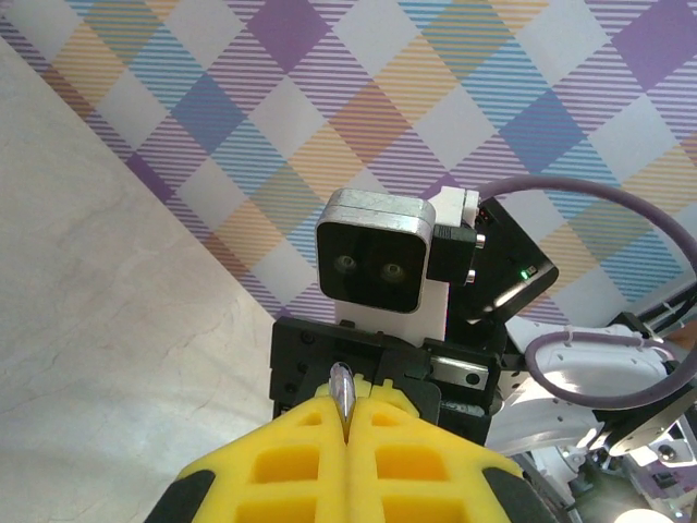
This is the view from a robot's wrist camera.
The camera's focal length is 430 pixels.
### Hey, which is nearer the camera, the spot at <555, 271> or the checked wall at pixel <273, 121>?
The spot at <555, 271>

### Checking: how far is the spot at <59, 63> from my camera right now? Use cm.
65.5 centimeters

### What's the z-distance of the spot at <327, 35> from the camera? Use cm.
60.1 centimeters

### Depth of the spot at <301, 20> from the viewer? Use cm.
59.8 centimeters

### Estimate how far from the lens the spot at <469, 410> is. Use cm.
18.8 centimeters

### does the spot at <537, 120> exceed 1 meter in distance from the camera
No

